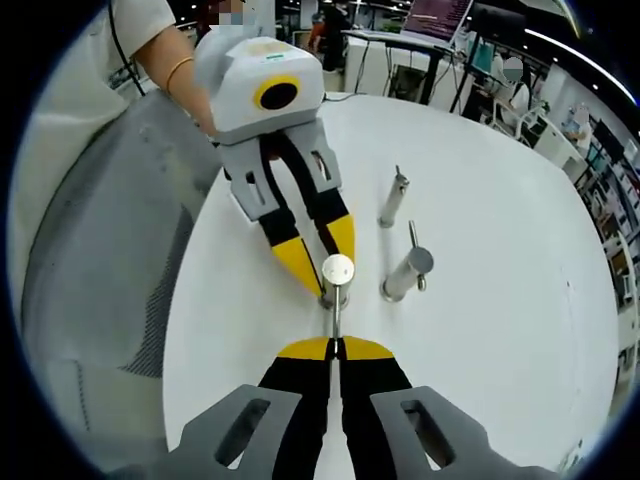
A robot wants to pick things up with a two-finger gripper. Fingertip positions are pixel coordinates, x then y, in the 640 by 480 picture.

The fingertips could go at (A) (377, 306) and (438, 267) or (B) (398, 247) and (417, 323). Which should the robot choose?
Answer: A

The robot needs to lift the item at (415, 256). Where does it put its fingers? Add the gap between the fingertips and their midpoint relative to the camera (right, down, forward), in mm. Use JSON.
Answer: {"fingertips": [[367, 278], [437, 272]], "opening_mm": 61, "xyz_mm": [58, 24, 155]}

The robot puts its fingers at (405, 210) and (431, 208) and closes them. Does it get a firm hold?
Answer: No

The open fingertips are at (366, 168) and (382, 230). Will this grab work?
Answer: No

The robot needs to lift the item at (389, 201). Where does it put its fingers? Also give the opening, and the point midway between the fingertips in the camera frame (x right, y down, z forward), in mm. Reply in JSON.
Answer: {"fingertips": [[369, 201], [414, 200]], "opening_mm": 48, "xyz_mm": [60, -42, 195]}

